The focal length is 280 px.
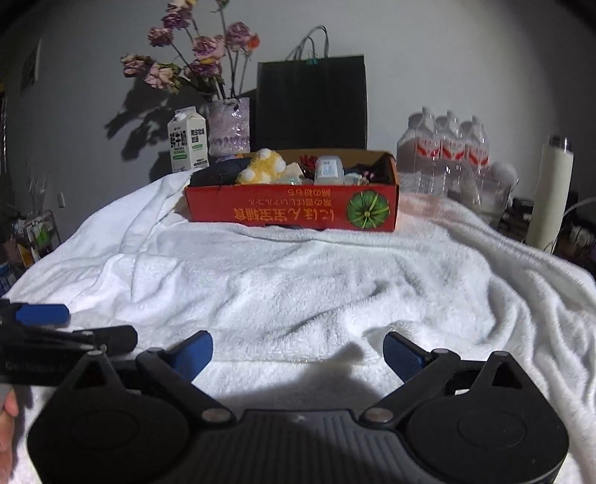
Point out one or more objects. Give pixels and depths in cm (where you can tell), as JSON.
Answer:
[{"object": "white flask", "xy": [551, 190]}, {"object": "white bottle", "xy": [328, 169], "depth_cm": 37.6}]

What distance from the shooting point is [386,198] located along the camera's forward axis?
33.3cm

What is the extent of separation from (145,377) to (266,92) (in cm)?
62.3

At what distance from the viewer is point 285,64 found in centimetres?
49.3

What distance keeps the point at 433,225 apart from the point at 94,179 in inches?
51.43

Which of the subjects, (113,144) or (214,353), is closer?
(214,353)

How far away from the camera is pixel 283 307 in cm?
22.8

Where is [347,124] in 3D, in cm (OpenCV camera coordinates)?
(9.7, -29.4, 50.9)

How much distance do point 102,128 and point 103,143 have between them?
0.068 meters

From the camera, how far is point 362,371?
6.49 inches

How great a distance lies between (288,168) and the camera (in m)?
0.457

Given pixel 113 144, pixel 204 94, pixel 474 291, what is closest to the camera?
pixel 474 291

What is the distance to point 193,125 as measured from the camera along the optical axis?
0.565 meters

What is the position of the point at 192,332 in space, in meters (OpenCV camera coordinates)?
(-0.082, 0.049, 0.197)

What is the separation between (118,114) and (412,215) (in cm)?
106.4

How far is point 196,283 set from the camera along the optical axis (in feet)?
0.818

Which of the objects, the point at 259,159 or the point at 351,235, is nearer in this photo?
the point at 351,235

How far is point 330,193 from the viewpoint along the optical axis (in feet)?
1.137
